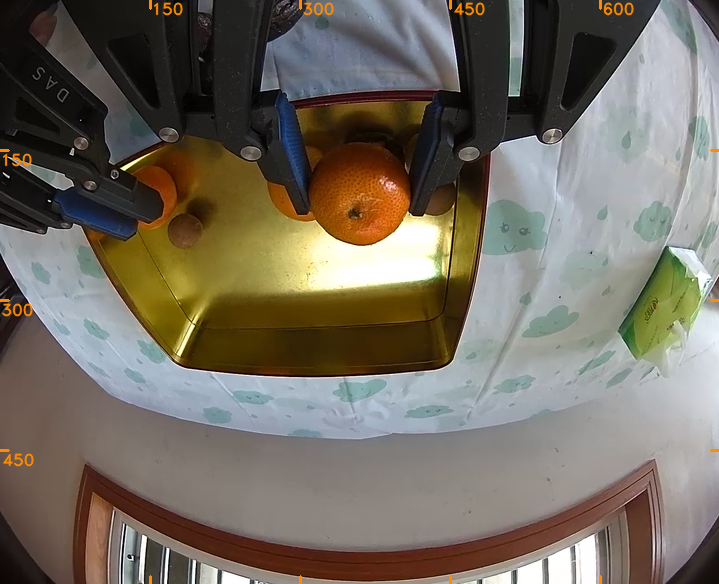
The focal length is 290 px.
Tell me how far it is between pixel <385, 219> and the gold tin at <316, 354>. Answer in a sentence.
The actual distance between pixel <385, 219> and the gold tin at <316, 354> is close to 0.148 m.
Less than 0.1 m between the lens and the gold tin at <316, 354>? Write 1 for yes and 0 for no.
0
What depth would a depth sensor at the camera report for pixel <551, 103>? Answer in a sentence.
In this image, the depth of pixel <551, 103> is roughly 0.048 m.
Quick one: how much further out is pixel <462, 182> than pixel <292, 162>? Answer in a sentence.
The distance from the camera to pixel <462, 182> exceeds that to pixel <292, 162> by 0.053 m.
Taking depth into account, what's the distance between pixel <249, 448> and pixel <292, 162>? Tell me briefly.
Straight-line distance, pixel <249, 448> to pixel <292, 162>: 0.619 m.
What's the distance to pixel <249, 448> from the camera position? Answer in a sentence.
The depth of pixel <249, 448> is 0.518 m.
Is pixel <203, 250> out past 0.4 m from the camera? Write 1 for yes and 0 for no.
0
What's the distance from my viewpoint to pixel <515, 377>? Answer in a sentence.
The camera's distance to pixel <515, 377> comes out to 0.310 m.
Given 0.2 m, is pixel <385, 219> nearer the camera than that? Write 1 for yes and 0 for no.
1
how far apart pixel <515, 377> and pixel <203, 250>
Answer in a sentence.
Measured in 3D, the distance from pixel <515, 377> to pixel <203, 250> is 0.363 m.
